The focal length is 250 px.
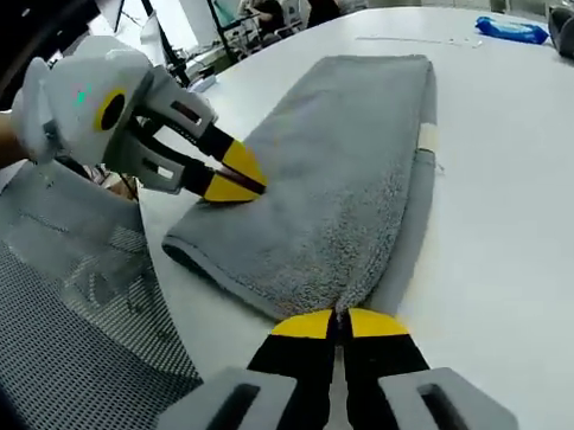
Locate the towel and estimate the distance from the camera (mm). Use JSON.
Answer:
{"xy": [343, 147], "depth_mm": 195}

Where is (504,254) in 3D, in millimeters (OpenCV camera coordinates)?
(119, 25, 99)

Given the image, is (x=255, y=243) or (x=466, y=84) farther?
(x=466, y=84)

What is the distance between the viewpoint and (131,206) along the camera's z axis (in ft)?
1.06

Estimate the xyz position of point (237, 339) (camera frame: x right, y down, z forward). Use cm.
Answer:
(-3.3, 7.8, 14.2)

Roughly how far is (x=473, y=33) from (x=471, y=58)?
20.9 centimetres

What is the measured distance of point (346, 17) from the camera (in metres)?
0.81

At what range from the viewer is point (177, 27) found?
3.24 metres

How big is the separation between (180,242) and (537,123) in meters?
0.34

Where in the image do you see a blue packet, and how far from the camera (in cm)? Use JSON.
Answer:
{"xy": [509, 29], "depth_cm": 25.1}

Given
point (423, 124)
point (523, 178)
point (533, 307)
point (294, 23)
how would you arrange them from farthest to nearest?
point (294, 23), point (423, 124), point (523, 178), point (533, 307)

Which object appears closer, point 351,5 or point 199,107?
point 199,107

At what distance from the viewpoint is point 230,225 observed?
188 millimetres

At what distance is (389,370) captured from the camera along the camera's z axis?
0.205ft

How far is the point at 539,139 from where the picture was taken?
124mm

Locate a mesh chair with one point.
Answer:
(58,313)

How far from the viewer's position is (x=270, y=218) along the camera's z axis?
0.584ft

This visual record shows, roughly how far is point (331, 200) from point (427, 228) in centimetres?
6.5

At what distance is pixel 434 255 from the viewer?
4.78 inches

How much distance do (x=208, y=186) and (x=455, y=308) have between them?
7.13 inches
